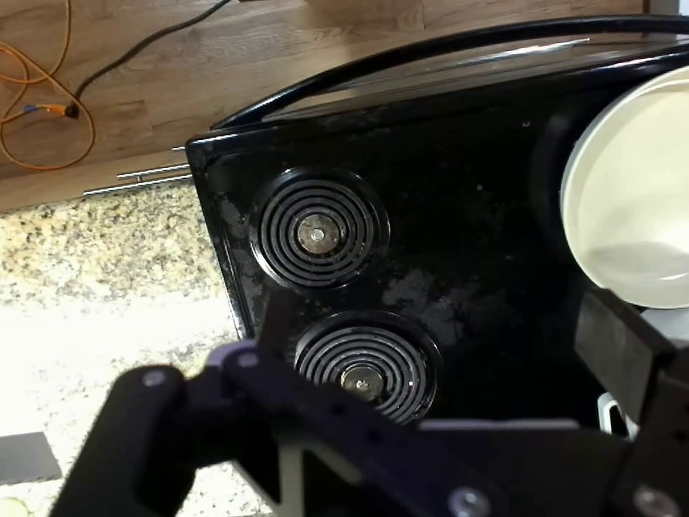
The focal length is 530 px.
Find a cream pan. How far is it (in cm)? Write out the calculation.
Location: (675, 179)
Opposite edges: (679, 69), (679, 306)
Apparent size = 306 − 69 = 237 px
Real size ≈ 27.5 cm
Distance = focal length × real size ÷ apparent size = 530 × 27.5 ÷ 237 = 61.5 cm
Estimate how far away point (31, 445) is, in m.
0.908
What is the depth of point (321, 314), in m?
0.732
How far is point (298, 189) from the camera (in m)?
0.662
